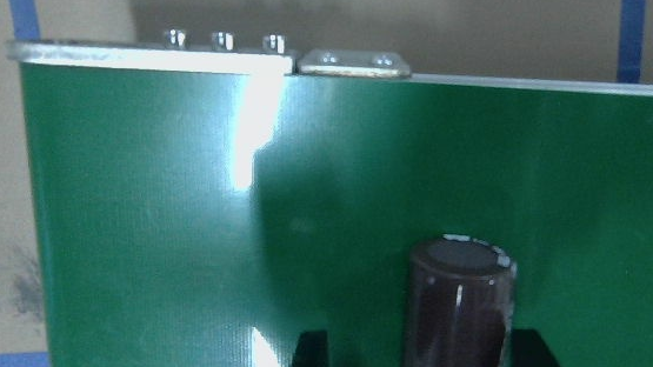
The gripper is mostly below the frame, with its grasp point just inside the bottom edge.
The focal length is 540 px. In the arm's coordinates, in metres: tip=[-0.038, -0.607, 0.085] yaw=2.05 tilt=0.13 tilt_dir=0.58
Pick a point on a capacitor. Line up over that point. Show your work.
Capacitor: at (457, 341)
Where the gripper would land: (417, 359)
Offset right in the image ≈ 0.010 m
Offset up in the image ≈ 0.014 m
Image right, in the arm's axes = (cos(yaw), sin(yaw)) = (cos(2.05), sin(2.05)) = (-0.461, 0.887)
Image up, in the arm's axes = (-sin(yaw), cos(yaw)) = (-0.887, -0.461)
Move = offset right × image right + offset up × image up = 0.010 × (-0.461, 0.887) + 0.014 × (-0.887, -0.461) = (-0.017, 0.002) m
Target = tip + move = (-0.038, -0.607) + (-0.017, 0.002) = (-0.055, -0.605) m
Length of the move = √((-0.017)² + 0.002²) = 0.017 m
Lined up to begin with (within 0.02 m)? 0.017 < 0.02, so yes
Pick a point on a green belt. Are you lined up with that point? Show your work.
Green belt: at (148, 211)
Where the gripper would land: (417, 359)
Offset right in the image ≈ -0.079 m
Offset up in the image ≈ 0.043 m
Image right, in the arm's axes = (cos(yaw), sin(yaw)) = (cos(2.05), sin(2.05)) = (-0.461, 0.887)
Image up, in the arm's axes = (-sin(yaw), cos(yaw)) = (-0.887, -0.461)
Move = offset right × image right + offset up × image up = -0.079 × (-0.461, 0.887) + 0.043 × (-0.887, -0.461) = (-0.002, -0.090) m
Target = tip + move = (-0.038, -0.607) + (-0.002, -0.090) = (-0.040, -0.697) m
Length of the move = √((-0.002)² + (-0.090)²) = 0.090 m
Lined up (within 0.02 m)? 0.090 ≥ 0.02, so no
